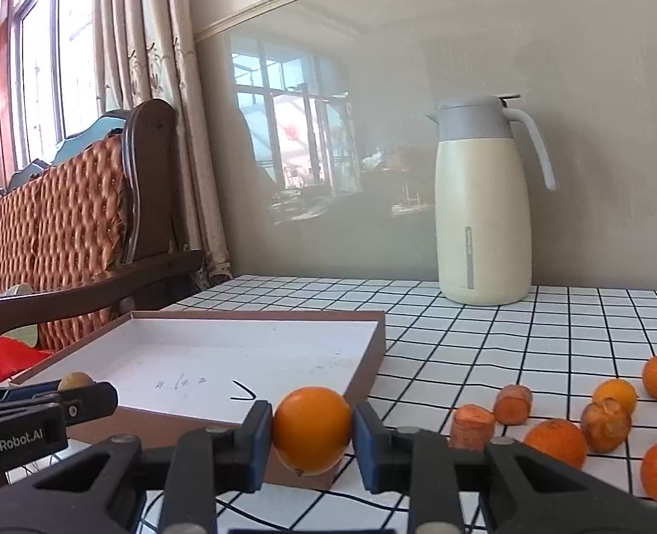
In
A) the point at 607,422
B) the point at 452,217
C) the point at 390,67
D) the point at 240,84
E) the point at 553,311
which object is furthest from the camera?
the point at 240,84

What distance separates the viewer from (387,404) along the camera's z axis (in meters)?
0.341

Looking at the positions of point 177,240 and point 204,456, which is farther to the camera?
point 177,240

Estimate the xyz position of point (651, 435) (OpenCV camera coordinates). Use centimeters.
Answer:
(23.4, 11.3, 22.7)

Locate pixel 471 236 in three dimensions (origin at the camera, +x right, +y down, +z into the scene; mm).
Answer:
(179, -40, 522)

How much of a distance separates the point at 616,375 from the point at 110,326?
0.556m

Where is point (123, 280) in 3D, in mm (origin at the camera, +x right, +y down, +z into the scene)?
(-359, 18, 699)

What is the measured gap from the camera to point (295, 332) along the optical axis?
0.454 m

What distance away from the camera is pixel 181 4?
31.11 inches

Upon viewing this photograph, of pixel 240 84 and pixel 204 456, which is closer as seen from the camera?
pixel 204 456

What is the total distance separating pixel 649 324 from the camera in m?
0.401

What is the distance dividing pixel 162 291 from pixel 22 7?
196.6 cm

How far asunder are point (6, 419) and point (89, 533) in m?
0.100

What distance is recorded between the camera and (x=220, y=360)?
45.7 centimetres

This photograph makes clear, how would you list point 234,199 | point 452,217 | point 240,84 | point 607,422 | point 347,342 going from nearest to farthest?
point 607,422 → point 347,342 → point 452,217 → point 240,84 → point 234,199

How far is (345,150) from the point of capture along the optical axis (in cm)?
74.6

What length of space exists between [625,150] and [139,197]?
0.852 m

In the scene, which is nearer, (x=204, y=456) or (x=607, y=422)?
(x=204, y=456)

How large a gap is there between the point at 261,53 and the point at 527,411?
30.95 inches

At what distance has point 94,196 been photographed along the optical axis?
32.95 inches

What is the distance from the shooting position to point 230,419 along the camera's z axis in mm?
336

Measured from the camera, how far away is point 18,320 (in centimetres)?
51.8

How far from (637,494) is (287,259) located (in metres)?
0.742
